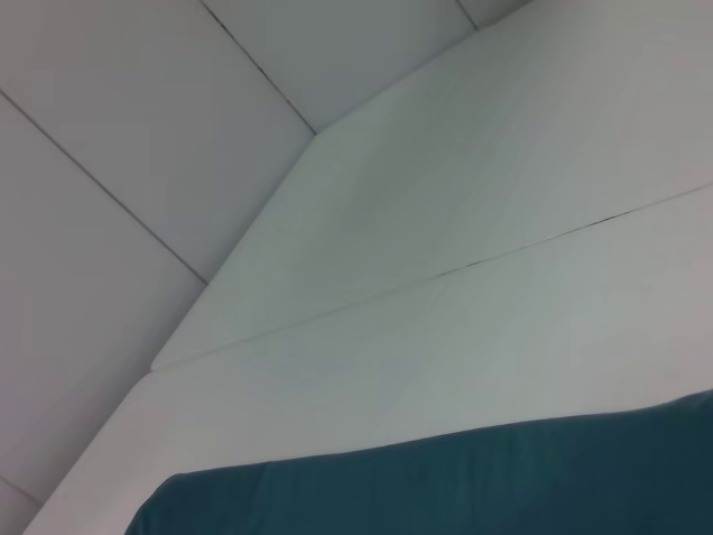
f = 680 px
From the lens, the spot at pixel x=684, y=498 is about two hundred fifty-eight millimetres away.
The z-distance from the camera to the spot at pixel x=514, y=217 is five hundred eighty-three millimetres.
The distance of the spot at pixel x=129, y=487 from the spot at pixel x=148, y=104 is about six hundred thirty-seven millimetres.
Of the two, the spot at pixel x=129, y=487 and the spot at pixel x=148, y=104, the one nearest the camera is the spot at pixel x=129, y=487.
